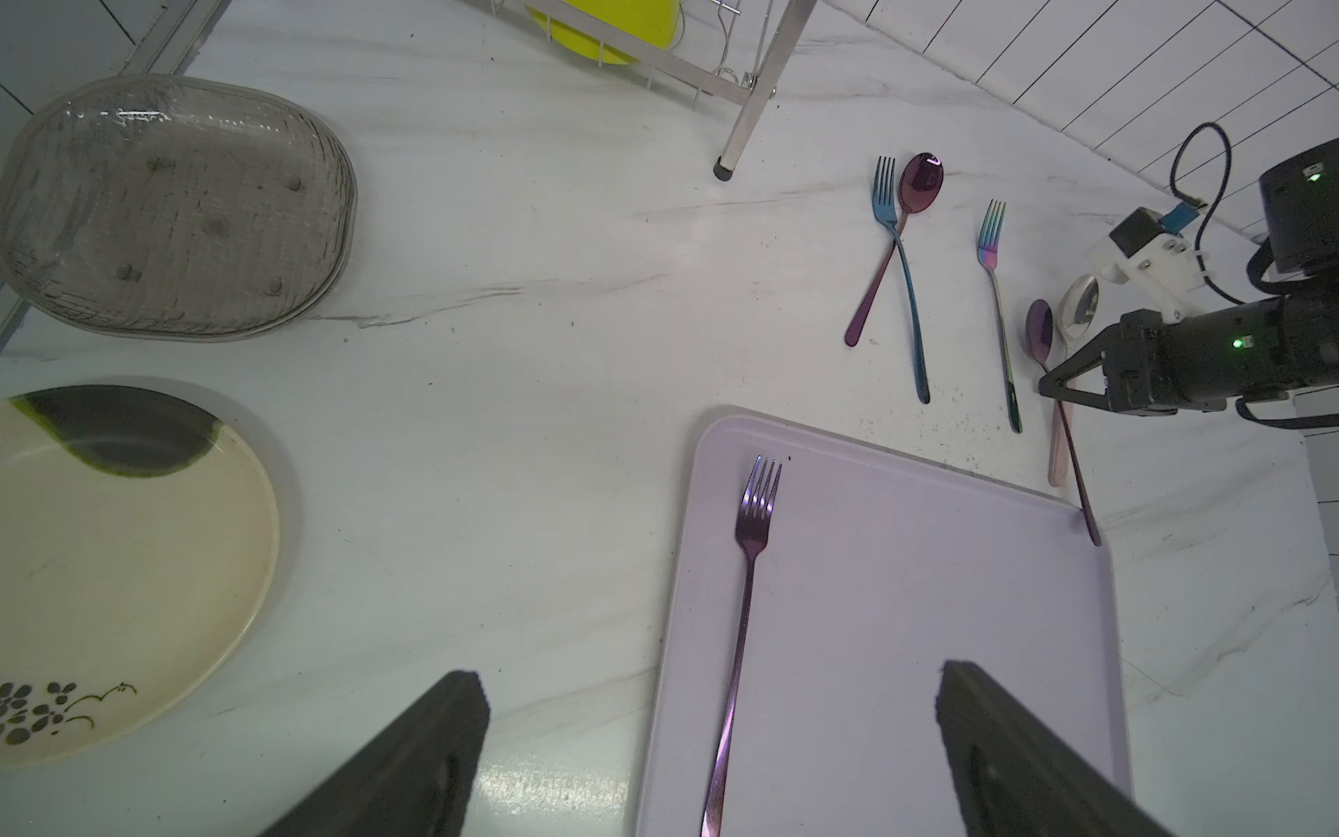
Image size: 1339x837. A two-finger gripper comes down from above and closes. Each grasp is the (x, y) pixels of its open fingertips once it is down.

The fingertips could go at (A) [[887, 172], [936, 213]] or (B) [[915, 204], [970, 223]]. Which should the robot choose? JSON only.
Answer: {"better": "A", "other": "finger_hits_object"}

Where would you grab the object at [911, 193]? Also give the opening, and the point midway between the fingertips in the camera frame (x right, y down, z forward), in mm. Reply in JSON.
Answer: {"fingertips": [[891, 163], [933, 217]], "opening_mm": 60, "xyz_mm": [212, -196, 432]}

